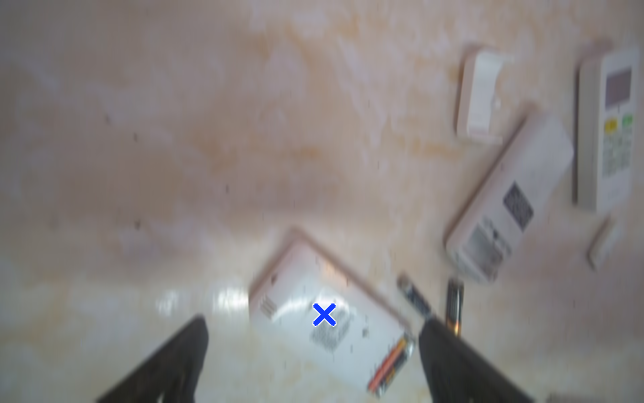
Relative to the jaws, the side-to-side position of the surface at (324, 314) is 0.8 centimetres right.
